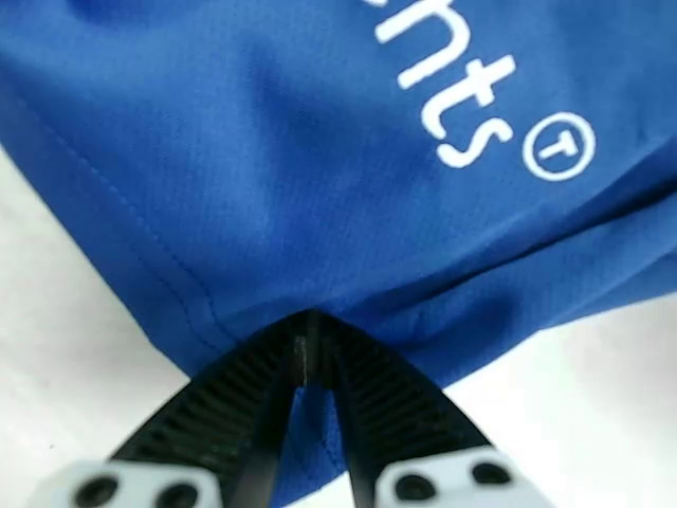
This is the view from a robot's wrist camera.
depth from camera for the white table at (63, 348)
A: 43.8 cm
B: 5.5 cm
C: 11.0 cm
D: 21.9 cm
C
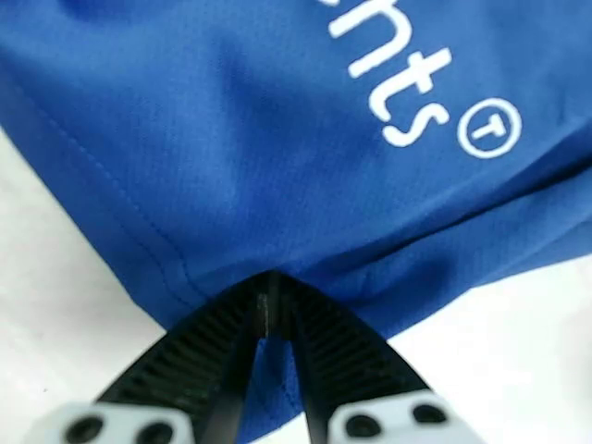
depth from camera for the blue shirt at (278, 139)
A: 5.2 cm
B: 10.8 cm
B
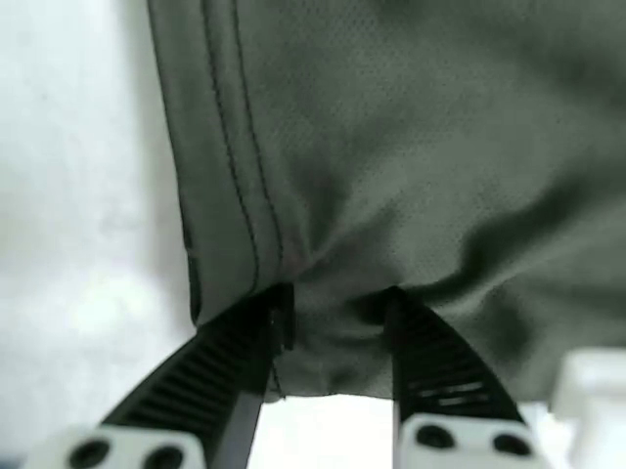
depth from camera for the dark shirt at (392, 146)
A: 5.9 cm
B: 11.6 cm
B
